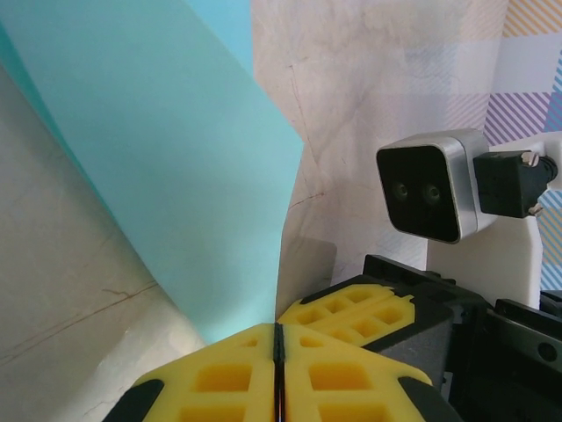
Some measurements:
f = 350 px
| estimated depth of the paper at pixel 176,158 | 7.7 cm |
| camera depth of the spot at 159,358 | 9.9 cm |
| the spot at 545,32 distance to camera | 52.3 cm |
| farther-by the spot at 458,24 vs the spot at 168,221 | 22.1 cm |
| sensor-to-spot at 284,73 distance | 12.2 cm |
